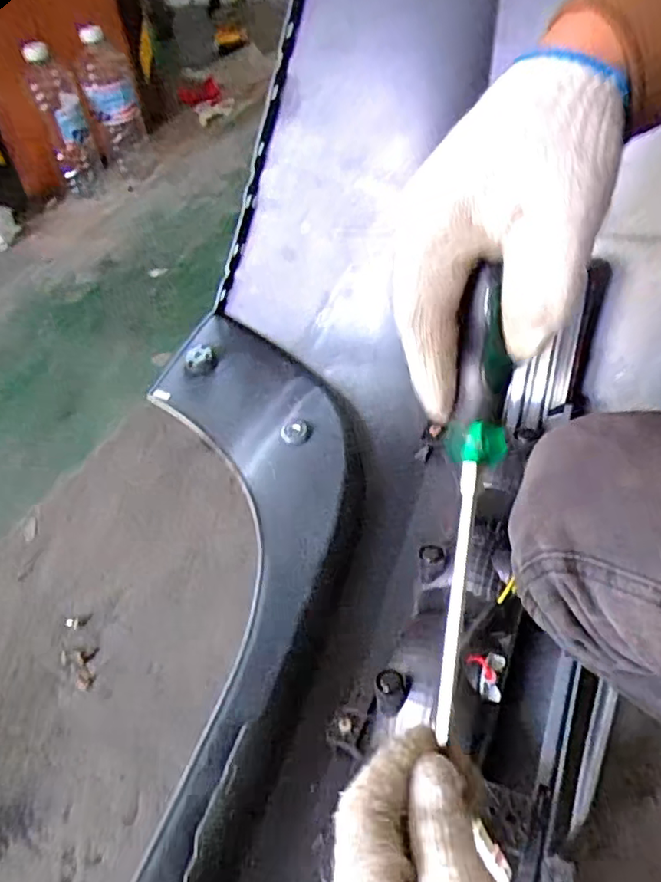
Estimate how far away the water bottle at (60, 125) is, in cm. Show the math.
Opposite edges: (33, 40), (92, 194)
Physical span ≈ 33.0 cm
Span in pixels = √((92 − 33)² + (194 − 40)²) = 165 px
Focal length ≈ 610 px
Depth = focal length × physical span ÷ span in pixels = 610 × 33.0 ÷ 165 = 122.0 cm
